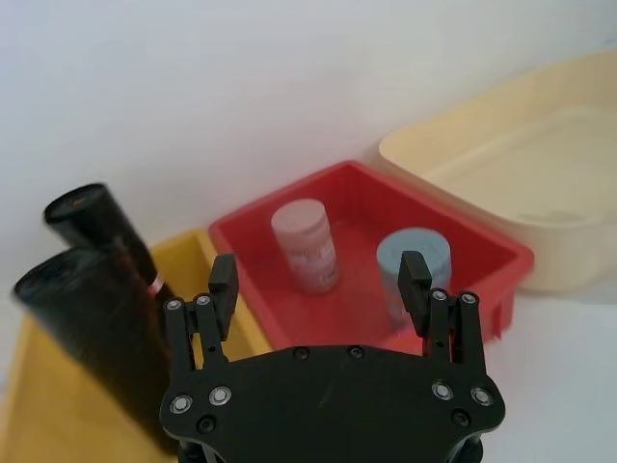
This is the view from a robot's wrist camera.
At what distance from the camera does pixel <441, 56> appear in metres?
Approximately 0.476m.
closest to cam between pixel <82, 222> and pixel <442, 30>?
It's pixel <82, 222>.
Is pixel <410, 105> more distant from the camera than 1.1m? Reply YES or NO.
NO
Verify: pixel <69, 137> has smaller depth from the camera than pixel <389, 136>. Reply YES or NO.
YES
Can you tell how far pixel <303, 142> is from the camera in metres?
Somewhere near 0.422m.
